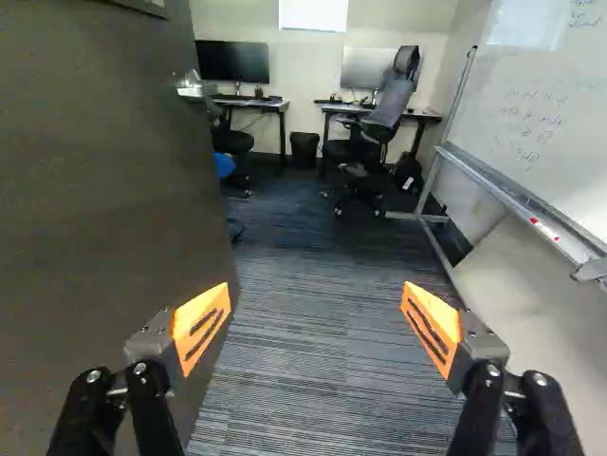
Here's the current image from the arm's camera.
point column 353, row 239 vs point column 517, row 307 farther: point column 353, row 239
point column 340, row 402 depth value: 2.9ft
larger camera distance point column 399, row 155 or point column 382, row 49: point column 399, row 155
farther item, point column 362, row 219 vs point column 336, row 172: point column 336, row 172
